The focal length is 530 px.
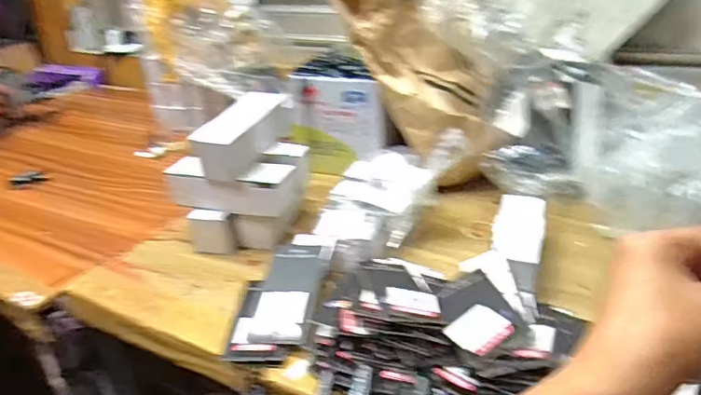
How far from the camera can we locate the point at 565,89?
0.63m

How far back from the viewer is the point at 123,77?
4.225 feet

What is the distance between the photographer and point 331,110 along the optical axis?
0.67 m

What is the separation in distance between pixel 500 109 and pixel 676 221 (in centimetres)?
23.0

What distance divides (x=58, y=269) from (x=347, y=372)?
398mm

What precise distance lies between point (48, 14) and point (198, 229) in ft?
3.50

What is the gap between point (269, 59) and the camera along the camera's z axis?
37.49 inches

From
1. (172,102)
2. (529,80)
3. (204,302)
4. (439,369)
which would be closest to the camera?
(439,369)

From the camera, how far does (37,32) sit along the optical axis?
133.5 cm

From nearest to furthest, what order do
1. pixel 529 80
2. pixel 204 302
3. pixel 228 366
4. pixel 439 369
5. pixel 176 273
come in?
1. pixel 439 369
2. pixel 228 366
3. pixel 204 302
4. pixel 176 273
5. pixel 529 80

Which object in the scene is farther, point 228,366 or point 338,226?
point 338,226

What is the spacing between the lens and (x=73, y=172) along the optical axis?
2.733ft

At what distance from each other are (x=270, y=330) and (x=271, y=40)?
25.51 inches

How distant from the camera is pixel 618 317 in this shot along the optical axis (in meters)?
0.23

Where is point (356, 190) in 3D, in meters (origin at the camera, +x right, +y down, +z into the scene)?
(0.006, -0.007, 0.556)

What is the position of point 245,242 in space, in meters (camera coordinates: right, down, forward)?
(-0.109, 0.047, 0.555)

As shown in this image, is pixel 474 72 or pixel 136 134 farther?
pixel 136 134

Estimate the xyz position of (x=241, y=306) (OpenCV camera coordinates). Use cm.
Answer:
(-9.5, 9.5, 46.5)

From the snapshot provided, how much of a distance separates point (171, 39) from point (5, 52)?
719 mm

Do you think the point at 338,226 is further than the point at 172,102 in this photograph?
No

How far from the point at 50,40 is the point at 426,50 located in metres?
1.09

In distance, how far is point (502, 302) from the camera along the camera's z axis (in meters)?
0.39

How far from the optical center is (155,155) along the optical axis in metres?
0.87
